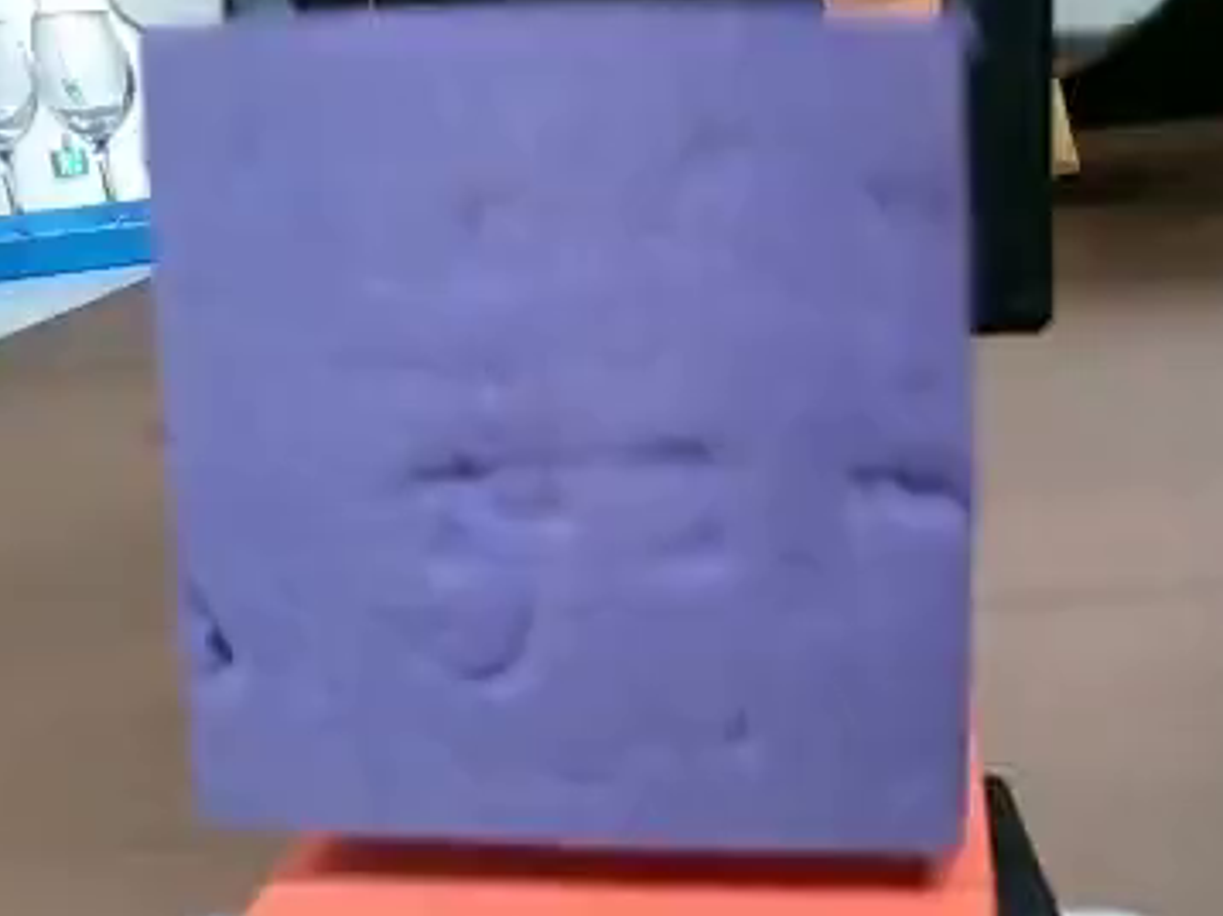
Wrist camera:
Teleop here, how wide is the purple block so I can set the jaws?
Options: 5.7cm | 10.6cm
5.7cm
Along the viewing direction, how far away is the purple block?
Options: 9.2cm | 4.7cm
9.2cm
